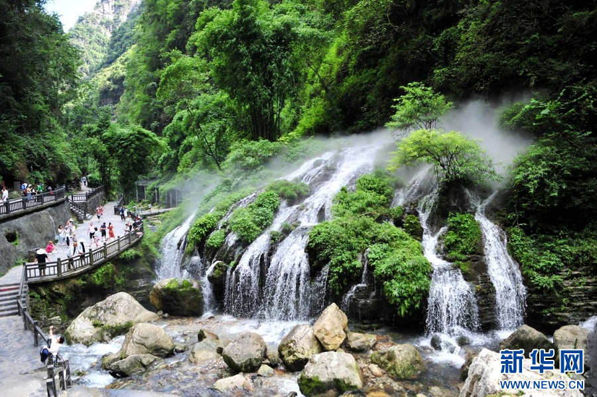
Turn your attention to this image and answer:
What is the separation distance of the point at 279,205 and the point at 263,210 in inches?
47.7

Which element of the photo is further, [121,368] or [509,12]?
[509,12]

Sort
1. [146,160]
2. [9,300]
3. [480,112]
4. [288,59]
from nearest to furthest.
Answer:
1. [9,300]
2. [480,112]
3. [288,59]
4. [146,160]

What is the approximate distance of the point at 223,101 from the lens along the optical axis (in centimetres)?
3366

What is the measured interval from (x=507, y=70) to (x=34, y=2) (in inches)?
1474

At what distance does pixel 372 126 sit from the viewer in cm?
2769

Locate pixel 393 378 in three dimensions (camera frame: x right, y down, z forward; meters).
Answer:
(2.78, 5.29, 11.11)

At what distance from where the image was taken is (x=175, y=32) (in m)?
52.0

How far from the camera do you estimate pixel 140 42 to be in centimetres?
5812

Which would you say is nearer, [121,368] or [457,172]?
[121,368]

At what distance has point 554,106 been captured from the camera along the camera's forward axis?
14.4 meters

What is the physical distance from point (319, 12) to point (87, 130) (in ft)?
101

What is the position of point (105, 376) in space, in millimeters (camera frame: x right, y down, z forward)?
(-6343, 5841, 12453)

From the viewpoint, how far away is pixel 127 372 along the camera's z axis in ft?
40.2

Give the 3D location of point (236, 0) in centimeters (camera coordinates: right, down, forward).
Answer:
(-445, -1417, 2717)

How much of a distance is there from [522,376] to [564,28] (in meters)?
15.7

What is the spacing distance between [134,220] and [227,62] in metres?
13.9

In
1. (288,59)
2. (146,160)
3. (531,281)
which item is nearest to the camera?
(531,281)

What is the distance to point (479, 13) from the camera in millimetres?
19109

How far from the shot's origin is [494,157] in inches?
700

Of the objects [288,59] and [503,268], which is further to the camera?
[288,59]

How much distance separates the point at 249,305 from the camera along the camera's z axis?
17266mm

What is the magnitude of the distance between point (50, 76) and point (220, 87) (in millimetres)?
24137
